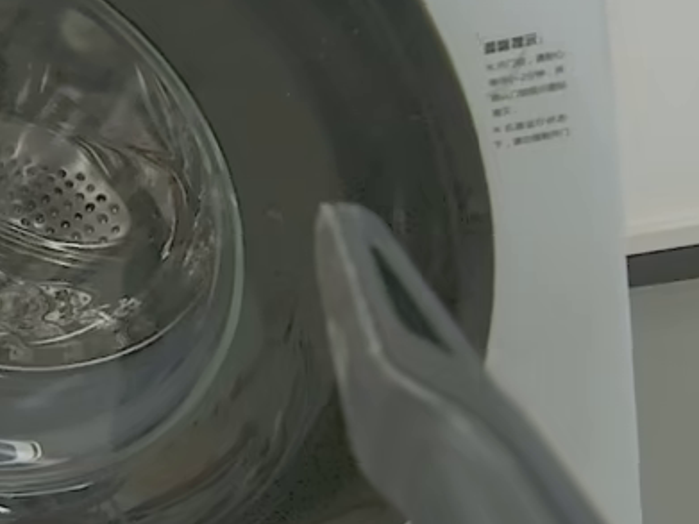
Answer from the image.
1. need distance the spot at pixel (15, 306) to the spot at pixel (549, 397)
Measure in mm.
259 millimeters.
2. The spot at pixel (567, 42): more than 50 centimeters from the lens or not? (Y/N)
N.
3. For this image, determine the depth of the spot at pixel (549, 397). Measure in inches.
15.5 inches.
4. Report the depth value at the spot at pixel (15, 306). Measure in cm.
44.5 centimeters.
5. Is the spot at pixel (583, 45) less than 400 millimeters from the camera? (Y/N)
Y.
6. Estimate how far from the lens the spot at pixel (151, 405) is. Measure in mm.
433 millimeters.
